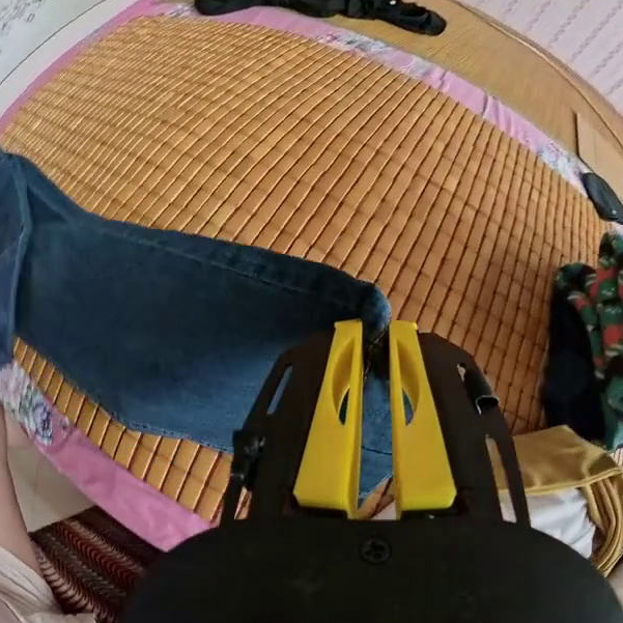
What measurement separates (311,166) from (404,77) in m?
0.34

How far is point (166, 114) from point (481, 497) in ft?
1.95

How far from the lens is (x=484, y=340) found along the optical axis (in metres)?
0.33

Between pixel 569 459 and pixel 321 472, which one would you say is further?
pixel 569 459

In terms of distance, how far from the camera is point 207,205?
362mm

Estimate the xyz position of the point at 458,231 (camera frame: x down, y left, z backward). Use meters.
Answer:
(-0.117, -0.204, -0.367)

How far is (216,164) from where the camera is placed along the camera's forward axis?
1.248 feet

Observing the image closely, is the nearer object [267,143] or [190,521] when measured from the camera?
[190,521]

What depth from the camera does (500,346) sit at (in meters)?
0.33

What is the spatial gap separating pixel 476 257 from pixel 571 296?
0.17 metres

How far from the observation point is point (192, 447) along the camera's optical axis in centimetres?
28.9

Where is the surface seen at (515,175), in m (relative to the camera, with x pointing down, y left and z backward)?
(-0.259, -0.360, -0.412)

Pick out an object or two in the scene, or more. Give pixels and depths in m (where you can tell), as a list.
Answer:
- blue jeans (137, 312)
- bamboo mat (292, 136): 0.400 m

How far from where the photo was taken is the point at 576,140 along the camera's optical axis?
0.48 metres

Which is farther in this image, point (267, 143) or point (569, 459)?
point (267, 143)

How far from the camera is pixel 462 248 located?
361 mm

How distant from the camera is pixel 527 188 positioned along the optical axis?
1.332ft

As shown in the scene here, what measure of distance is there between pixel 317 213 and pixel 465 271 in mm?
212
